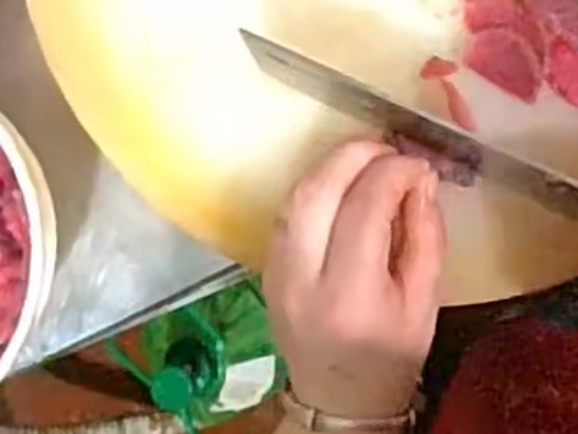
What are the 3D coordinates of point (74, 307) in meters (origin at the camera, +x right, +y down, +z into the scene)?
(-0.102, 0.042, 0.471)

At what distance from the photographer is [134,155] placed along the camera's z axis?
416 millimetres

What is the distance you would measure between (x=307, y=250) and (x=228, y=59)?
105 mm

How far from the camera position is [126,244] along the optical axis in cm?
46.3

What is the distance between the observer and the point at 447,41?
392 millimetres

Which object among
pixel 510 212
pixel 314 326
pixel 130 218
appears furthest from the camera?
pixel 130 218

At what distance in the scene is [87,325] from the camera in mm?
469

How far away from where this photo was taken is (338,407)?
1.249 ft

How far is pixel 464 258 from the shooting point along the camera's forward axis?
405 millimetres

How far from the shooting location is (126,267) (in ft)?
1.52

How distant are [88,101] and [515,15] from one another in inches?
7.63

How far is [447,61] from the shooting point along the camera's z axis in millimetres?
391

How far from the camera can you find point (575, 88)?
14.84 inches

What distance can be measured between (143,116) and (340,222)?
11.6cm

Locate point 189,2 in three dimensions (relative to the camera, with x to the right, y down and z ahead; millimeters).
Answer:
(-45, -97, 412)

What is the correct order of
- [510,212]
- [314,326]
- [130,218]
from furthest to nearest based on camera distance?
[130,218]
[510,212]
[314,326]

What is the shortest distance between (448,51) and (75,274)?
0.21 metres

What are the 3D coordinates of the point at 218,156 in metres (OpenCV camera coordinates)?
(-0.031, -0.027, 0.412)

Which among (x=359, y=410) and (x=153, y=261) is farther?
(x=153, y=261)

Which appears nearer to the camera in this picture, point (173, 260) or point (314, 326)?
point (314, 326)

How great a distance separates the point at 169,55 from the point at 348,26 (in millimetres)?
82

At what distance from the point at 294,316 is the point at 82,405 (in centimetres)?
85.3

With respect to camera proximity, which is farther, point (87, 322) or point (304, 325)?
point (87, 322)
